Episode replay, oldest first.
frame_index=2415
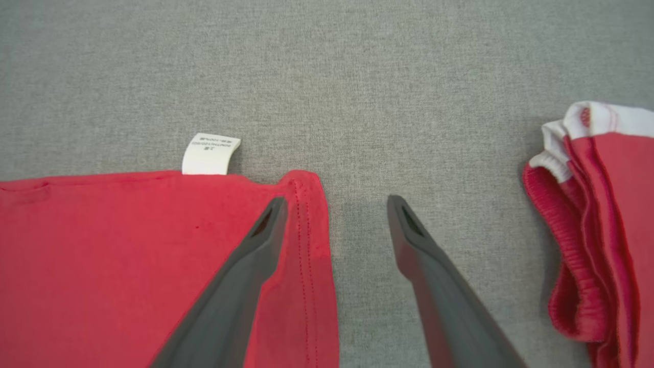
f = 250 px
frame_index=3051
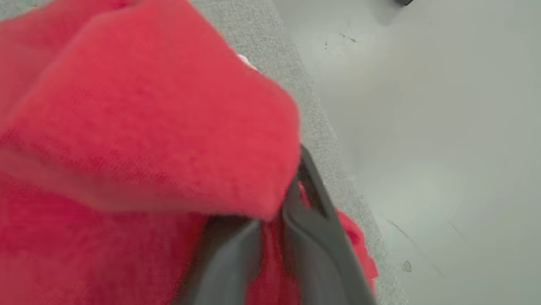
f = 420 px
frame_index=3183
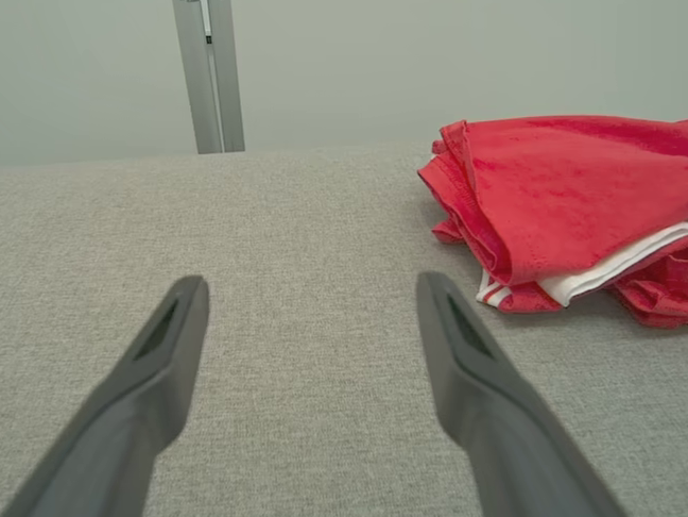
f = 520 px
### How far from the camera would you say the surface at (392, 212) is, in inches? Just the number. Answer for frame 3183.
15

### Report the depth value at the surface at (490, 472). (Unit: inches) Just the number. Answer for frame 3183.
3

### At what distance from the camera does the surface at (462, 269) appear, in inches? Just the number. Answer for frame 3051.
26

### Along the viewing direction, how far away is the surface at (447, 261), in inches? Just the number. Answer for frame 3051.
26

